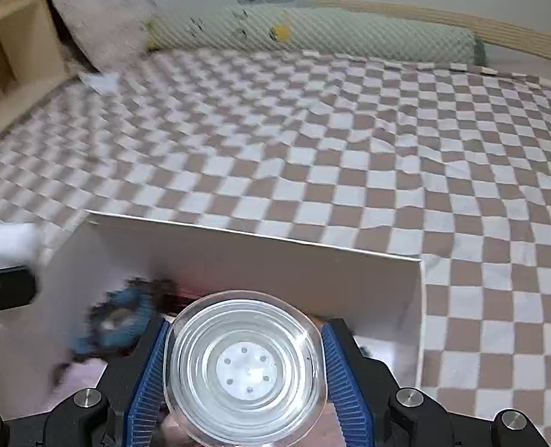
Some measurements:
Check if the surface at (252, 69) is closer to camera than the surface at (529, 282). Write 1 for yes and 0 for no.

0

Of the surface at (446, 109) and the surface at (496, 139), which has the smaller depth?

Pretty sure it's the surface at (496, 139).

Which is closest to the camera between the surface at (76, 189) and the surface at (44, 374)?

It looks like the surface at (44, 374) is nearer.

